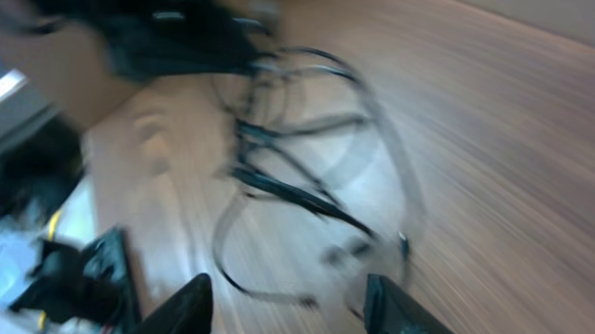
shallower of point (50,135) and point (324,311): point (324,311)
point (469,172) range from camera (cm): 42
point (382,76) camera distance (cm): 57
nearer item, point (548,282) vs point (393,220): point (548,282)
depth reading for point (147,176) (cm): 65
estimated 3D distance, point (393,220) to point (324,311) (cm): 14
